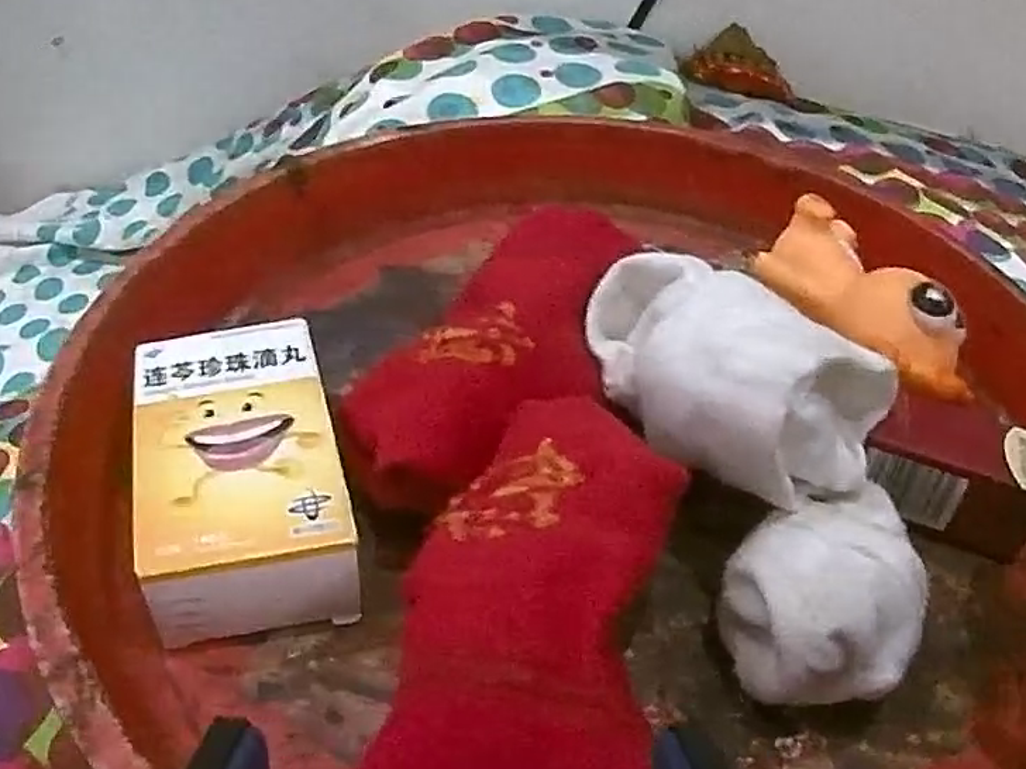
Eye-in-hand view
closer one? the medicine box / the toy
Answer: The medicine box
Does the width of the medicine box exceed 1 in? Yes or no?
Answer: Yes
